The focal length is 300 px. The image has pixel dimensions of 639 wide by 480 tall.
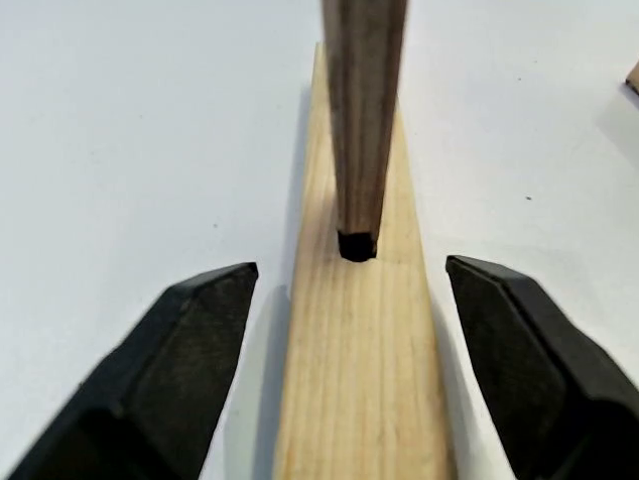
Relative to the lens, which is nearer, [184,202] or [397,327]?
[397,327]

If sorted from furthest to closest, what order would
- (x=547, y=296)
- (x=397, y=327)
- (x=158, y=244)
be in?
(x=158, y=244), (x=397, y=327), (x=547, y=296)

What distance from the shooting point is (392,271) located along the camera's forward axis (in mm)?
87

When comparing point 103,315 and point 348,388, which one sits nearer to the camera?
point 348,388

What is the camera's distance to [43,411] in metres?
0.096

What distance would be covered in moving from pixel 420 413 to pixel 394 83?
70 mm

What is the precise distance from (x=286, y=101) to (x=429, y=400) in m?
0.162

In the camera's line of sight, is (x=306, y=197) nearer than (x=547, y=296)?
No

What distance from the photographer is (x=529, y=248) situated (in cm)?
11.6

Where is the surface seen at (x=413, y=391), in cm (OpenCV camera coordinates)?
(2.3, 3.8, 7.2)

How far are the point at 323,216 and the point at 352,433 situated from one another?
0.062 metres

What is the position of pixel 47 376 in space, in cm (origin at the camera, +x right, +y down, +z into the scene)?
(-8.7, 4.4, 10.1)

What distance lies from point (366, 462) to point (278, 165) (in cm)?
12.3

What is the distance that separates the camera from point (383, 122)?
0.055 m

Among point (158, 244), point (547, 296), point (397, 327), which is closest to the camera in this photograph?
point (547, 296)

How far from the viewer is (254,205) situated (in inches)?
5.38

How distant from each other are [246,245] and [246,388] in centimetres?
5.4

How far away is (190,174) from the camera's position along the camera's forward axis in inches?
5.81

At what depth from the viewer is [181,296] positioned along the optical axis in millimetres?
68

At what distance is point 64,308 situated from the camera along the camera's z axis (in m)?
0.114

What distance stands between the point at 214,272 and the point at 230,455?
0.174 feet

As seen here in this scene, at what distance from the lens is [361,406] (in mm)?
71

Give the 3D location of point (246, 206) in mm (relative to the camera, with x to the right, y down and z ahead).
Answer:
(-32, -15, 137)
